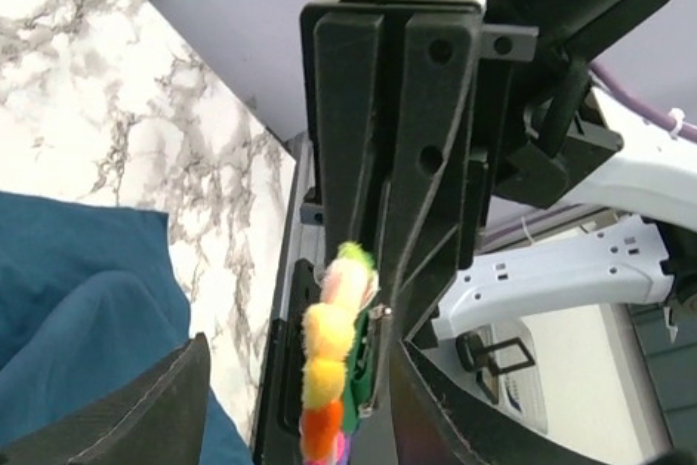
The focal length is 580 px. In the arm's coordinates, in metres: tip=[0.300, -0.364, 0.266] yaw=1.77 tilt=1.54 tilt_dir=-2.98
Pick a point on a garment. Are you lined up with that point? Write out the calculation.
Garment: at (2, 310)
Going straight down, the gripper lands at: (298, 353)
Gap right in the picture ≈ 0.007 m (measured parallel to the ground, though from here the point appears left of the landing spot)
Gap up in the picture ≈ 0.114 m
Picture right, in the arm's axes = (cos(yaw), sin(yaw)) = (cos(1.77), sin(1.77)) = (-0.198, 0.980)
Picture up, in the arm's axes = (-sin(yaw), cos(yaw)) = (-0.980, -0.198)
Move = gap right × picture right + gap up × picture up = 0.007 × (-0.198, 0.980) + 0.114 × (-0.980, -0.198) = (-0.113, -0.016) m
New position = tip + move = (0.300, -0.364) + (-0.113, -0.016) = (0.187, -0.380) m
Distance to move = √((-0.113)² + (-0.016)²) = 0.114 m
Lined up (within 0.02 m)? 0.114 ≥ 0.02, so no
